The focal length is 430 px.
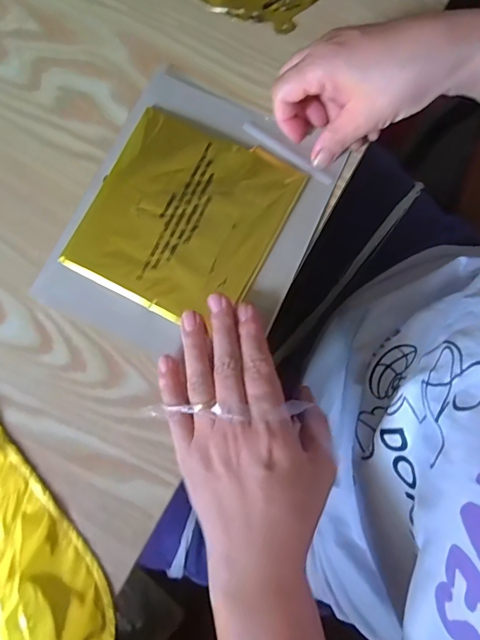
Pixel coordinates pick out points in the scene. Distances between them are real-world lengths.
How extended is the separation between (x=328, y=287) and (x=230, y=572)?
1.129 feet

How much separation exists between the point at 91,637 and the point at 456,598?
21.4 centimetres

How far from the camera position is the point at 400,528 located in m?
0.317

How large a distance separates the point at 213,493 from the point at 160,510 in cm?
5.2

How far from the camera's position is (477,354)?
236 millimetres

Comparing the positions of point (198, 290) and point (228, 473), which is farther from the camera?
point (198, 290)

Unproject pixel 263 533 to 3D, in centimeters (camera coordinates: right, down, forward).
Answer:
(1.3, 11.3, 26.0)

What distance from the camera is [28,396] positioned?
306 millimetres

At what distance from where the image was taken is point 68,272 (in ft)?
1.002

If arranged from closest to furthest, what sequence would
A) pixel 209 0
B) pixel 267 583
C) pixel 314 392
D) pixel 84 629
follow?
pixel 267 583
pixel 84 629
pixel 209 0
pixel 314 392

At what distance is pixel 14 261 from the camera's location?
12.29 inches

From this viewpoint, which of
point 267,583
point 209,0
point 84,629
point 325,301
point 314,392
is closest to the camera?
point 267,583

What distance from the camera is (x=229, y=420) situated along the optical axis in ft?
0.879

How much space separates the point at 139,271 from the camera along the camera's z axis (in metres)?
0.305

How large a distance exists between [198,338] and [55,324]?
0.108m

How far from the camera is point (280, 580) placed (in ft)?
0.837

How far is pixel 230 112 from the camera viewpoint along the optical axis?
31.5 cm

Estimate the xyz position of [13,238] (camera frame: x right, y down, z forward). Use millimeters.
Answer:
(-167, -62, 314)

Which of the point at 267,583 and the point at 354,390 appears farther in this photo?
the point at 354,390

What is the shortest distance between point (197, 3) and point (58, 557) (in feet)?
1.365

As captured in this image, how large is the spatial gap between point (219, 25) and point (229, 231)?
0.178 meters

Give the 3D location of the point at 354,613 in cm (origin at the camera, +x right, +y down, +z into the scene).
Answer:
(10.3, 25.9, 44.1)
